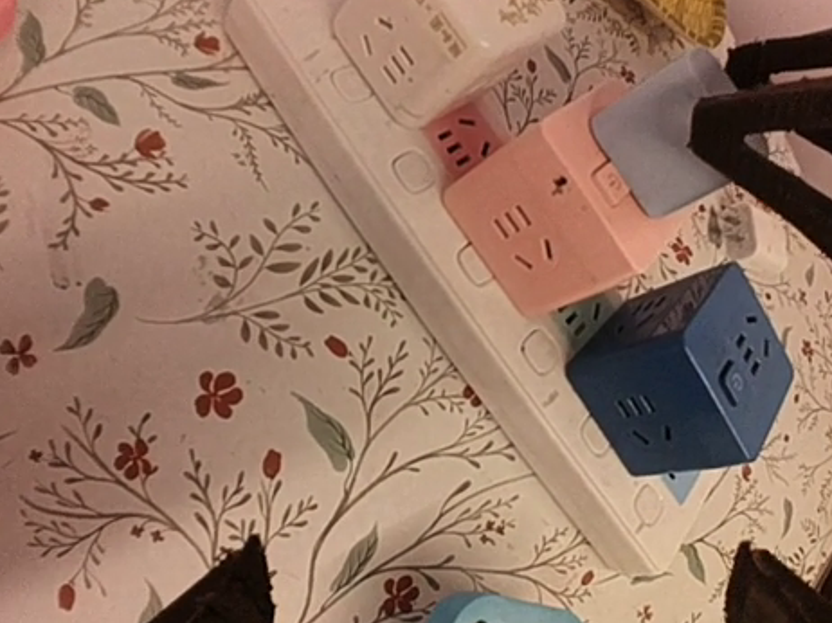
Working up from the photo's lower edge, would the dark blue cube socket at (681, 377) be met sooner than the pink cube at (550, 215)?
yes
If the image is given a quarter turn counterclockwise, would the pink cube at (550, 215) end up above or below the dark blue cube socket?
below
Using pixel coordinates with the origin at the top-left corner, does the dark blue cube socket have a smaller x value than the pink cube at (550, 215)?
no
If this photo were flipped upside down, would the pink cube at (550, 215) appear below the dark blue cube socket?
yes
